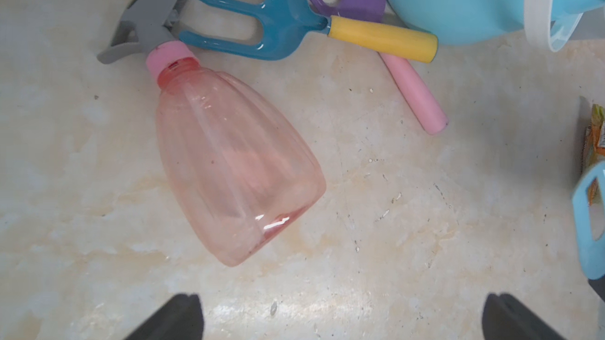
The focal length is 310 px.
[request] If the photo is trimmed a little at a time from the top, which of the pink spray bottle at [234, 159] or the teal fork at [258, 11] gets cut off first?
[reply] the teal fork
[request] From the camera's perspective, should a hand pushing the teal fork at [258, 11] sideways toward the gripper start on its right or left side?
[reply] left
